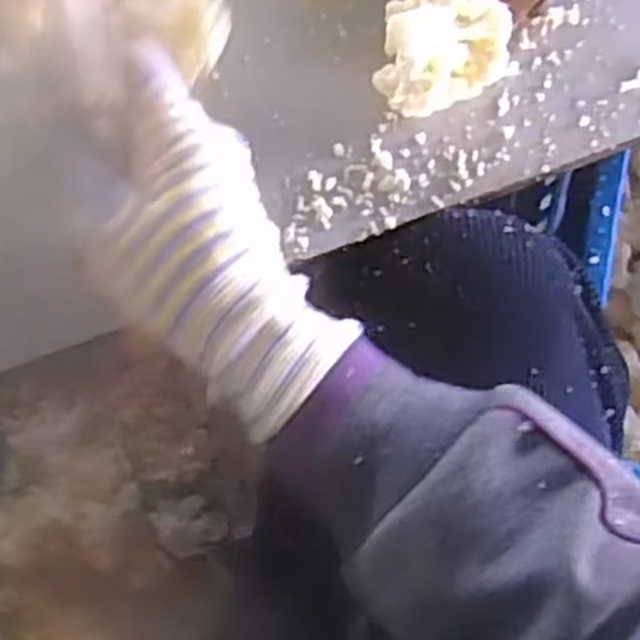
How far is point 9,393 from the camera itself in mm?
577

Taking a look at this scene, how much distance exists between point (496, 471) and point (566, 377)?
4.06 inches

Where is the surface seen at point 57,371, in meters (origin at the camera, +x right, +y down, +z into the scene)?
(-0.179, 0.035, 0.584)

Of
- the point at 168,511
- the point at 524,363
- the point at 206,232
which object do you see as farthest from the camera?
the point at 168,511

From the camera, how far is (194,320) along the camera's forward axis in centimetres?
29.6

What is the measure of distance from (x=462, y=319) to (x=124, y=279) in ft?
0.472

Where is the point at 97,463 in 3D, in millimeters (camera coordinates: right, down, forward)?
(-143, 92, 551)

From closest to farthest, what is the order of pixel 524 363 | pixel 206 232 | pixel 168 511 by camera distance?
pixel 206 232
pixel 524 363
pixel 168 511

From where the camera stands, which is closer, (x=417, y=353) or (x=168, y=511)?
(x=417, y=353)

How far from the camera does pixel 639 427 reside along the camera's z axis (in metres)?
0.573

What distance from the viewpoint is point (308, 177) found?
38.9 cm

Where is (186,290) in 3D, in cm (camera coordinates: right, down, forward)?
(-4.5, -0.9, 29.3)

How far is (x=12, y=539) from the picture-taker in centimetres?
54.0

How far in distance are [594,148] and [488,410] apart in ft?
0.594

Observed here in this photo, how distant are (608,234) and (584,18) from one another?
0.100 m

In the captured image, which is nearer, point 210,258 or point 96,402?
point 210,258

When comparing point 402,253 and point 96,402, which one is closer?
point 402,253

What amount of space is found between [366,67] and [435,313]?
11.8 centimetres

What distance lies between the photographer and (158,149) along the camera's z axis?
0.294 m

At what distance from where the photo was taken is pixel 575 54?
429 millimetres

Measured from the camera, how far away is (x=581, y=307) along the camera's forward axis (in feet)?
1.275

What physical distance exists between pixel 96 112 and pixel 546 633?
226mm

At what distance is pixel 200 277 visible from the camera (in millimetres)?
292
